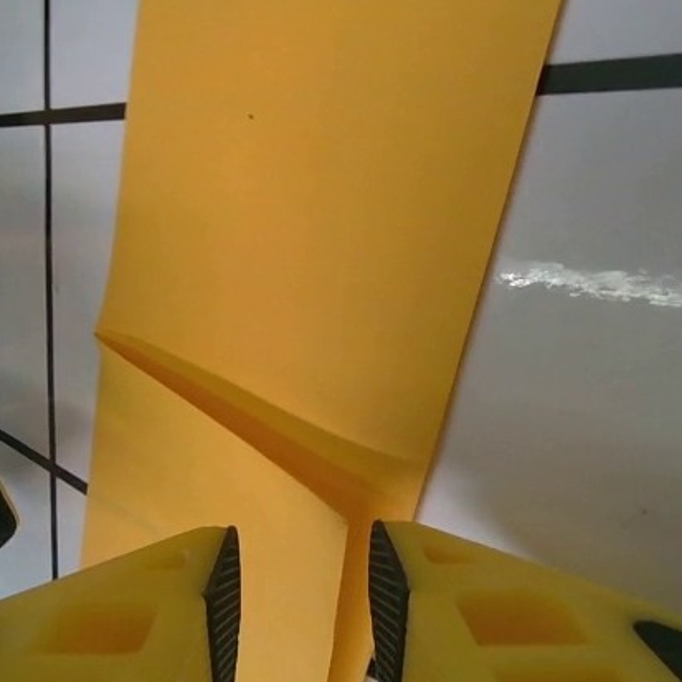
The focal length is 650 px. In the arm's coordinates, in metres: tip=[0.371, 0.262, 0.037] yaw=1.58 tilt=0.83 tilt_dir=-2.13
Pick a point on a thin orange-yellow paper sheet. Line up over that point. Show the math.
Thin orange-yellow paper sheet: pixel (334, 78)
Spot straight below the gripper: (397, 514)
Offset right in the picture ≈ -0.009 m
Offset up in the picture ≈ 0.073 m
Picture right, in the arm's axes = (cos(yaw), sin(yaw)) = (cos(1.58), sin(1.58)) = (-0.009, 1.000)
Picture up, in the arm's axes = (-sin(yaw), cos(yaw)) = (-1.000, -0.009)
Move = offset right × picture right + offset up × picture up = -0.009 × (-0.009, 1.000) + 0.073 × (-1.000, -0.009) = (-0.073, -0.010) m
Goal = tip + move = (0.371, 0.262) + (-0.073, -0.010) = (0.298, 0.252) m
Distance to move = √((-0.073)² + (-0.010)²) = 0.074 m
Already lined up (within 0.02 m)? 0.074 ≥ 0.02, so no
